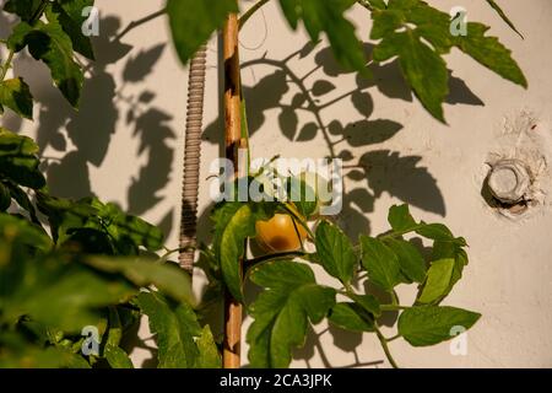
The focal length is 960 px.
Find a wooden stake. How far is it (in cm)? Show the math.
Pixel: (232, 154)
Endpoints: (232, 14), (232, 367)
Size in pixels = 367 − 14 = 353 px
Physical size ≈ 36.1 cm
Depth = focal length × physical size / size in pixels = 960 × 36.1 / 353 = 98.2 cm
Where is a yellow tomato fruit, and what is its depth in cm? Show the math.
Pixel: (280, 233)
Endpoints: (256, 233), (306, 235)
Size in pixels = √((306 − 256)² + (235 − 233)²) = 50 px
Physical size ≈ 5.2 cm
Depth = focal length × physical size / size in pixels = 960 × 5.2 / 50 = 99.8 cm
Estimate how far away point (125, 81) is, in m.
1.18
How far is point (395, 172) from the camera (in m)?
1.05
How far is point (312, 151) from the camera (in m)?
1.08
